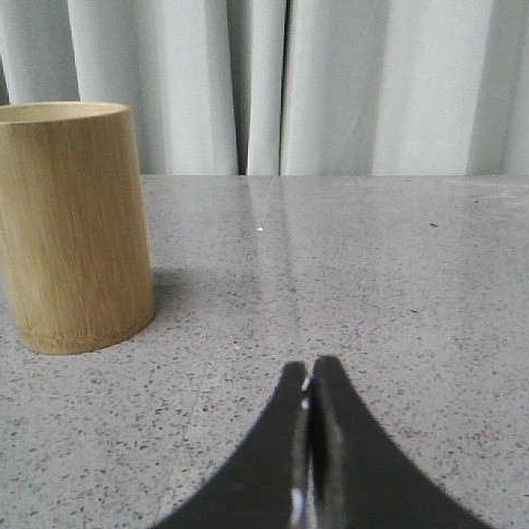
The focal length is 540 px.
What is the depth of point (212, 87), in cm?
64.1
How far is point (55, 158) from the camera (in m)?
0.263
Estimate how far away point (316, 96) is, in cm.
64.7
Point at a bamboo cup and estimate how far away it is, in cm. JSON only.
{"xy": [55, 164], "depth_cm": 26.4}
